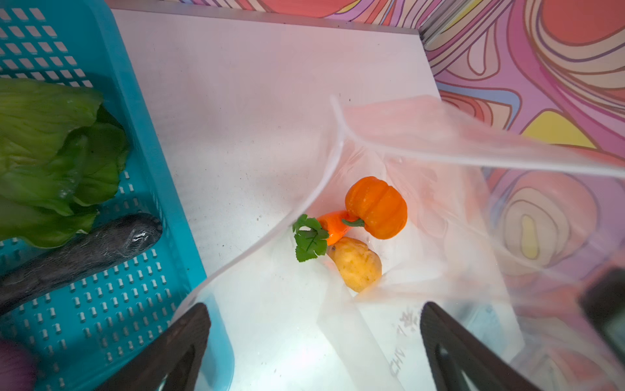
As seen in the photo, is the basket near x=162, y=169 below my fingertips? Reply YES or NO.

NO

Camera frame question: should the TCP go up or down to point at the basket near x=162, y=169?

up

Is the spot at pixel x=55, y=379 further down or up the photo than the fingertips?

down

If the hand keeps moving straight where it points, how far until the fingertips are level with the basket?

about 4.3 inches

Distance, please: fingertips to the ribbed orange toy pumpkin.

about 7.6 inches

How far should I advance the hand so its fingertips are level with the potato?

about 6.0 inches

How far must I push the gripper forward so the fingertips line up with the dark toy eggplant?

about 3.8 inches

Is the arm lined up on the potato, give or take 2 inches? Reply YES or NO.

NO

